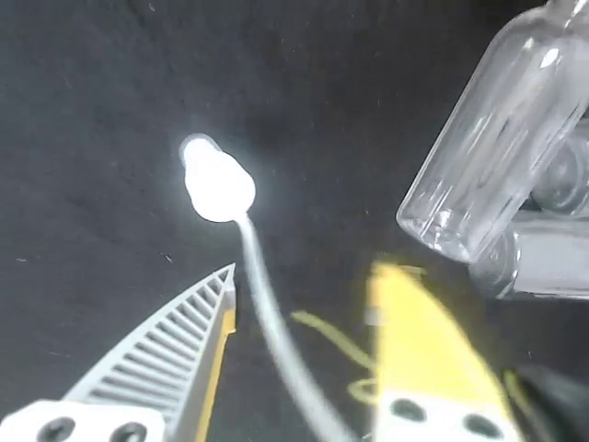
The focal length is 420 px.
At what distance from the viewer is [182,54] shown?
0.556 ft

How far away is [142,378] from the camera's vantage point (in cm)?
8.5

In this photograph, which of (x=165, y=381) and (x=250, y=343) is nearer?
(x=165, y=381)

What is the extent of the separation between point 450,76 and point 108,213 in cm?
16.8

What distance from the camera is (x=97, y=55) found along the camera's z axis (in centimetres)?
16.9

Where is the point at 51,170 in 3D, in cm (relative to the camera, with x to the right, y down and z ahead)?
(-10.8, -2.0, 19.5)

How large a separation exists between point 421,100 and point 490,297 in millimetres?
113

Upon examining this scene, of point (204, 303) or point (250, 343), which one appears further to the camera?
point (250, 343)

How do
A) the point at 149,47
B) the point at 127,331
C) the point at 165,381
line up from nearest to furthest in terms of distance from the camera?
the point at 165,381 → the point at 149,47 → the point at 127,331

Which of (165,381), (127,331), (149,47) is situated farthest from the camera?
(127,331)

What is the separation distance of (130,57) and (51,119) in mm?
47

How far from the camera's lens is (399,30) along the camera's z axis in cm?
17.1

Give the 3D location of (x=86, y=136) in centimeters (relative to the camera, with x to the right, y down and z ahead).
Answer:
(-8.7, -3.5, 18.6)

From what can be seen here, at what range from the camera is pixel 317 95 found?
7.07 inches

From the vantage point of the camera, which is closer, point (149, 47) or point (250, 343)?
point (149, 47)

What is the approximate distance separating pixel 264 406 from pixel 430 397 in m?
0.201

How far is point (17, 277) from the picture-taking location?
220mm

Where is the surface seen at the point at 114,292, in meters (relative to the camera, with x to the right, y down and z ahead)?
(-0.090, 0.041, 0.224)

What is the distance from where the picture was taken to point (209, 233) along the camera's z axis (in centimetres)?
20.8

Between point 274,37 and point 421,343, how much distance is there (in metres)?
0.128

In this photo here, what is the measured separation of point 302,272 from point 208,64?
0.110 metres

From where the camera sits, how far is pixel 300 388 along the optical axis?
25.1 cm

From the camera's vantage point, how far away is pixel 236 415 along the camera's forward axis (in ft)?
0.854
